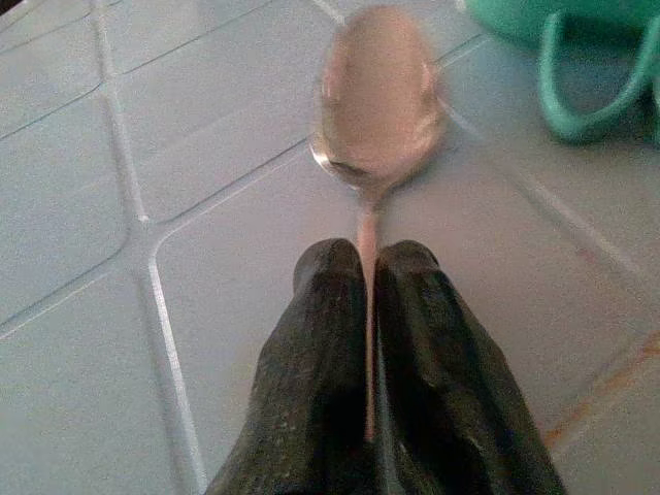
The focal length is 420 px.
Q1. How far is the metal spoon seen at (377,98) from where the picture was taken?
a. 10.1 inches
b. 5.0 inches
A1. b

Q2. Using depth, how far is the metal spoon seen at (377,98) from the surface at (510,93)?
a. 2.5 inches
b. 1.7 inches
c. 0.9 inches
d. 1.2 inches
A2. b

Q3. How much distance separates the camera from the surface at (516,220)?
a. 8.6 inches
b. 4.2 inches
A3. b

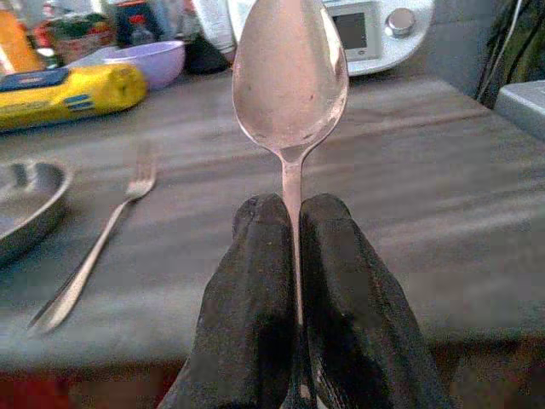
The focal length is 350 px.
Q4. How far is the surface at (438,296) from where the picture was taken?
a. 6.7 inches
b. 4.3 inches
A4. a

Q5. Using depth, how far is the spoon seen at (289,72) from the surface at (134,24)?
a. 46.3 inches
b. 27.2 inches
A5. b

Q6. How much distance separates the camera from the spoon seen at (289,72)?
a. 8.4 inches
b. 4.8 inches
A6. b

